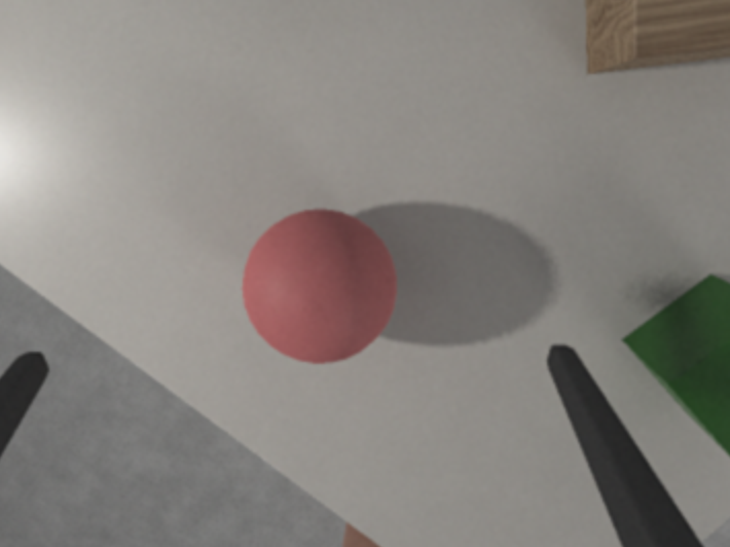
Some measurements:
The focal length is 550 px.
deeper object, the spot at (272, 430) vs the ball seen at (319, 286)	The spot at (272, 430)
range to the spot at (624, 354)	210 mm
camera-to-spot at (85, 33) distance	196 mm
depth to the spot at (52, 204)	213 mm
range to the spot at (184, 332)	221 mm
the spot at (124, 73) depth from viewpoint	198 mm
